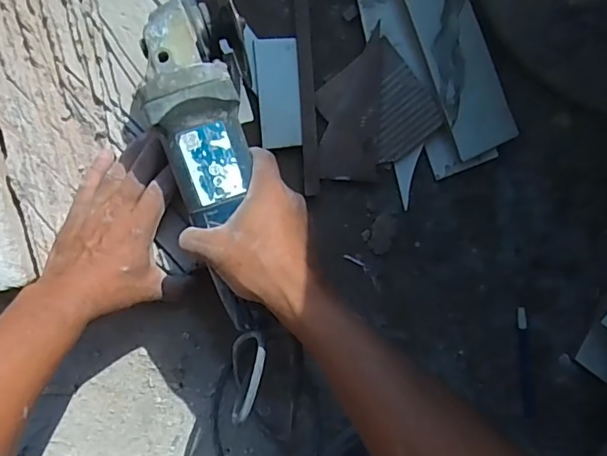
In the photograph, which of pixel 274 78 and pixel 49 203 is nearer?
pixel 49 203

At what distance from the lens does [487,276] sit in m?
0.575

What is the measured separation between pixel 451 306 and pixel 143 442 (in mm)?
363

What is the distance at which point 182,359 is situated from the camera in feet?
1.723

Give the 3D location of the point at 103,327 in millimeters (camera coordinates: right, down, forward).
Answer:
(-209, 104, 524)

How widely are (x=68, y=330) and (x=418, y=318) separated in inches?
14.35

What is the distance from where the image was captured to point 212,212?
1.262 ft

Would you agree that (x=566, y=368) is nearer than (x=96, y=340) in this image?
No

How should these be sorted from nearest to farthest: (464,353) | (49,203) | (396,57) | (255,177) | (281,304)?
(281,304)
(255,177)
(49,203)
(396,57)
(464,353)

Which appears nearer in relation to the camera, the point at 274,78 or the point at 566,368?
the point at 274,78

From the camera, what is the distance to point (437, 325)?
0.568 m

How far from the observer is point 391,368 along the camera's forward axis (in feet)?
1.065

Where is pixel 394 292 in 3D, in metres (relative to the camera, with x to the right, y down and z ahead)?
(0.103, 0.073, 0.567)

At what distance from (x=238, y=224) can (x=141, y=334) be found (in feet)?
0.752

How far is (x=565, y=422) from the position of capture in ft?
1.901

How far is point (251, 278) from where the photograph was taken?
34.9 cm

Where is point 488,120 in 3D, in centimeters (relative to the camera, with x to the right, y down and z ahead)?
(19.6, -11.4, 53.7)

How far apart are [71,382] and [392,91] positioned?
446mm

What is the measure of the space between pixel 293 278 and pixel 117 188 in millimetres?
177

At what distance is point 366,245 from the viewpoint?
552 millimetres

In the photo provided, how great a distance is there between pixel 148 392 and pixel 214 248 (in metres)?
0.244

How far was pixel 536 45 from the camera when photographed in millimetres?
459

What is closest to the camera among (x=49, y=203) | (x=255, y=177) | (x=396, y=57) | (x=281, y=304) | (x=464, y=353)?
(x=281, y=304)
